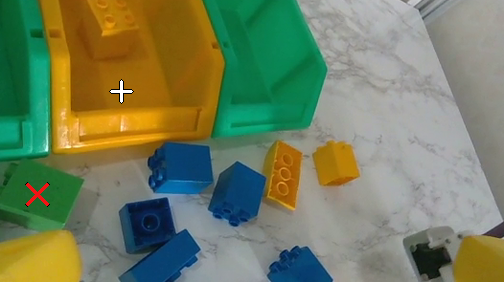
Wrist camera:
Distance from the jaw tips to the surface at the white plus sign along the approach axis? 22.5 cm more.
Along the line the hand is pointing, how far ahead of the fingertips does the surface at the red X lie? That'd be 10.8 cm.
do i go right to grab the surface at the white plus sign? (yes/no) no
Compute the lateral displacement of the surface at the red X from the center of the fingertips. My estimate is 14.0 cm left.
